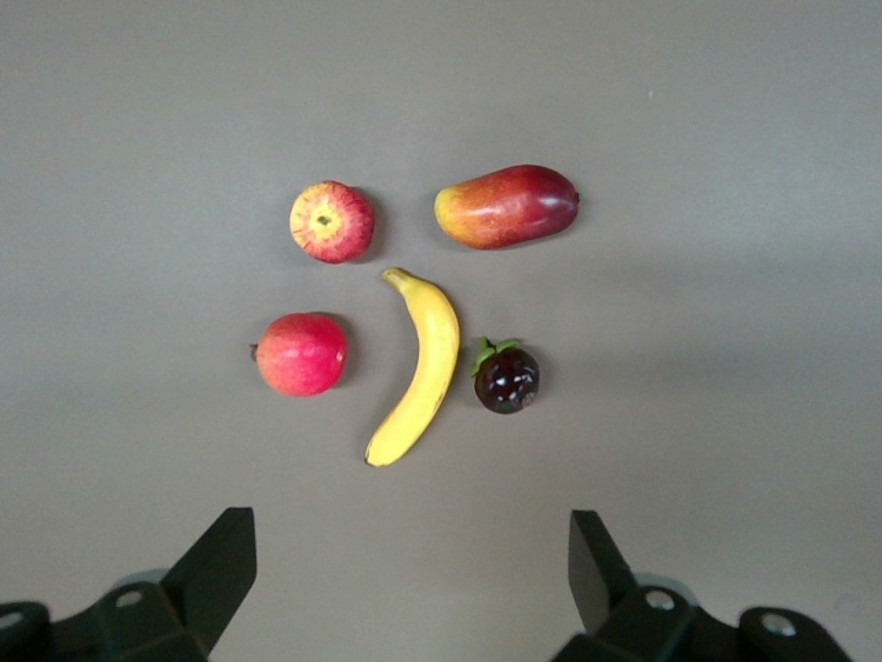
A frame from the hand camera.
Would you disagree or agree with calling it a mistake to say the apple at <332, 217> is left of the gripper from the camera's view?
Disagree
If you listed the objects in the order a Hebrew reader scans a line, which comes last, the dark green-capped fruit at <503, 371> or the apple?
The apple
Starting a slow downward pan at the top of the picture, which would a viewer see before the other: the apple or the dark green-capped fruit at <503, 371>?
The apple
